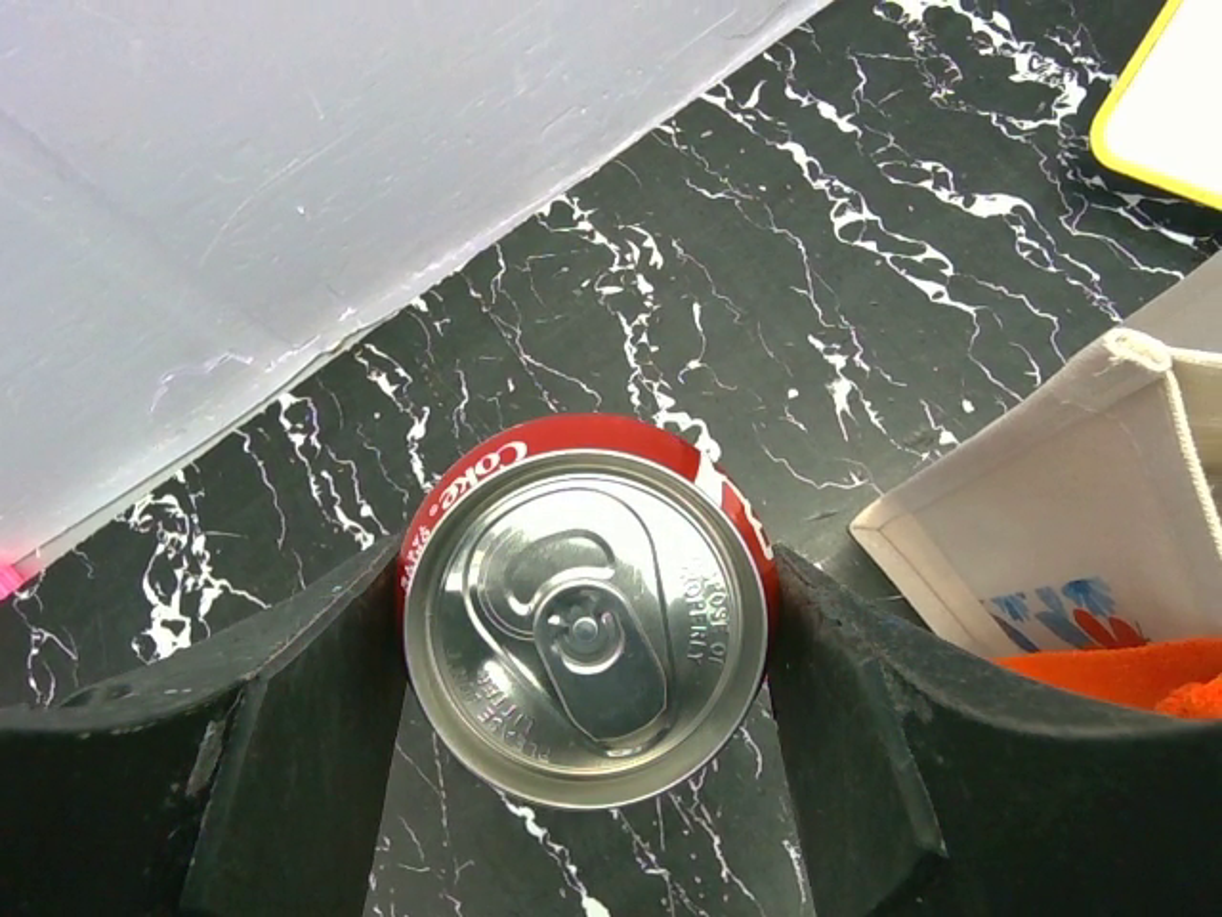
Do you know how wide the red cola can at (x=587, y=574) is?
(A) 5.1 cm
(B) 8.8 cm
(C) 1.7 cm
(D) 3.0 cm
A
Quick one: depth of the red cola can at (x=587, y=574)?
(A) 23.0 cm
(B) 10.9 cm
(C) 48.4 cm
(D) 5.2 cm
B
Checking: how far is the bag at (x=1062, y=533) from my camera right now?
(A) 21.3 cm
(B) 30.3 cm
A
